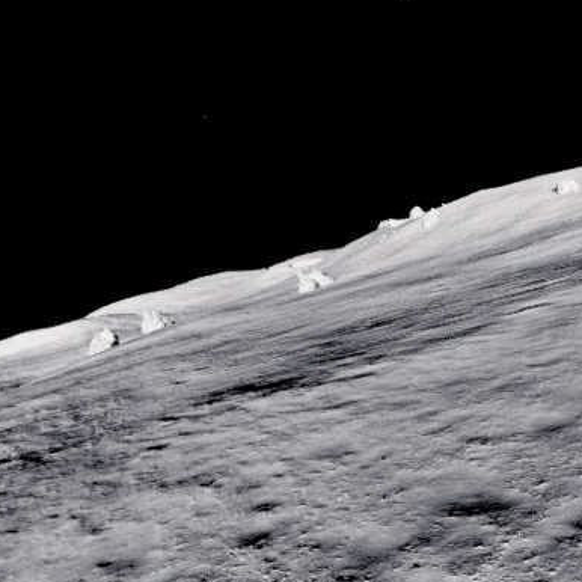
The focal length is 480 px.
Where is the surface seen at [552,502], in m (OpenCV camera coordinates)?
(3.42, 2.76, 6.15)

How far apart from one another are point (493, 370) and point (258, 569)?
26.0 feet

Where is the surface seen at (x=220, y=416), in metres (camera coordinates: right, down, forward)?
(-2.20, 4.11, 16.63)

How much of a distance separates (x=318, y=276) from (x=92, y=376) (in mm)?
39232

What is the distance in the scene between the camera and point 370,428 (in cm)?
1101

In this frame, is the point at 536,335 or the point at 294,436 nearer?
the point at 294,436

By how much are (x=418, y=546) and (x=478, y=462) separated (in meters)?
2.19

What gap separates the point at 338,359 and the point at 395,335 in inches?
126

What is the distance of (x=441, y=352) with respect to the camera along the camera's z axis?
627 inches

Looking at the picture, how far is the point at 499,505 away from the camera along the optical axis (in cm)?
649

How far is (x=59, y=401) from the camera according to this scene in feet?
111

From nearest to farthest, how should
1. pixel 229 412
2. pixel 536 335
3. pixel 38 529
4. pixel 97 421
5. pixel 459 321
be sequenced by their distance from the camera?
pixel 38 529 → pixel 536 335 → pixel 229 412 → pixel 459 321 → pixel 97 421

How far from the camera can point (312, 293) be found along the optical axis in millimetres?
69977

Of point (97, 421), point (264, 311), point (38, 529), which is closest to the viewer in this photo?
point (38, 529)

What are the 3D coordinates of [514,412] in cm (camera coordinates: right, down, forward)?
(444, 239, 926)

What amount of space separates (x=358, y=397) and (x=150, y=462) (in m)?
5.89

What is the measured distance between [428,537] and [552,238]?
45.1 m

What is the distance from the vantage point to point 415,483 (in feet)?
25.9

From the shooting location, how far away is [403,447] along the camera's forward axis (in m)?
9.44

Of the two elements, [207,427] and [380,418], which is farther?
[207,427]

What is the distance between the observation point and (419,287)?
39.3 m

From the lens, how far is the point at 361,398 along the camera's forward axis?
1356 centimetres

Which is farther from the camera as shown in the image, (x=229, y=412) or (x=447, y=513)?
(x=229, y=412)
